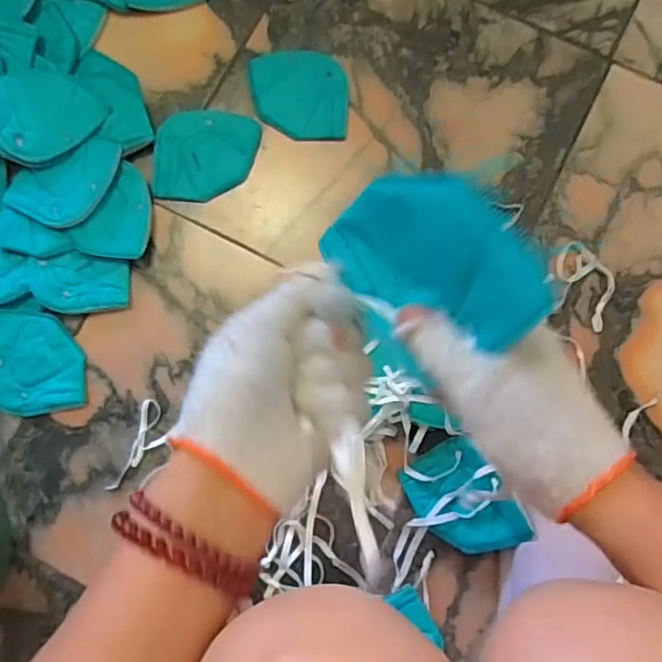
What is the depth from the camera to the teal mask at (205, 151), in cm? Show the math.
Opposite edges: (152, 153), (256, 153)
Actual span across the view: about 12.0 cm
Apparent span = 256 - 152 = 104 px
Focal length: about 590 px
Depth = focal length * actual span / apparent span = 590 * 12.0 / 104 = 68.1 cm
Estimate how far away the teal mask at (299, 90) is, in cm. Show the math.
Opposite edges: (251, 95), (349, 96)
Actual span across the view: about 11.5 cm
Apparent span = sqrt((349 - 251)^2 + (96 - 95)^2) = 98 px
Depth = focal length * actual span / apparent span = 590 * 11.5 / 98 = 69.2 cm
